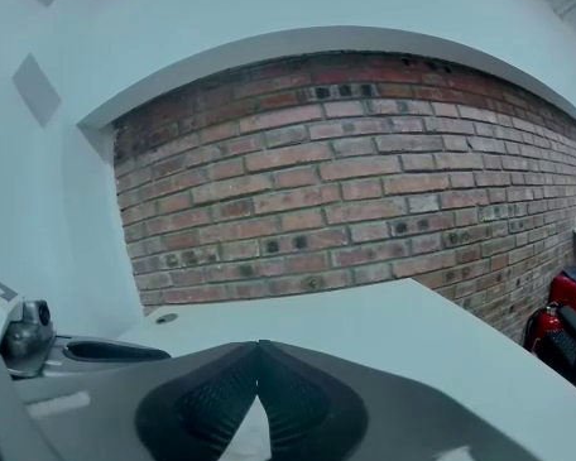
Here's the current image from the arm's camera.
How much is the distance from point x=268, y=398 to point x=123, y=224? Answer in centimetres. 71.9 centimeters
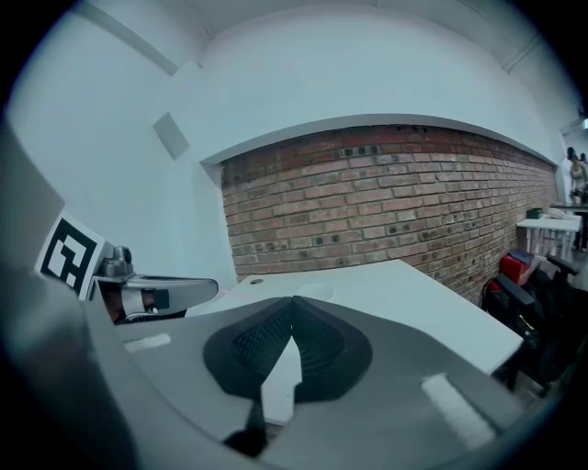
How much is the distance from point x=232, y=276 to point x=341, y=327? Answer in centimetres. 81.7 centimeters
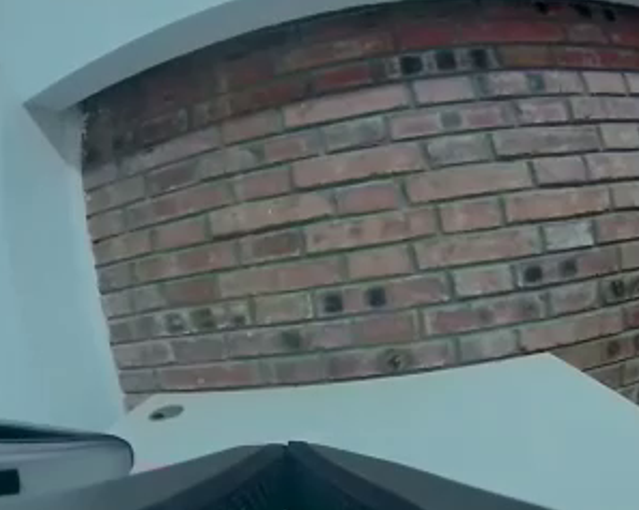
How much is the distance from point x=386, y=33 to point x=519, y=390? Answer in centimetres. 65.6 centimeters
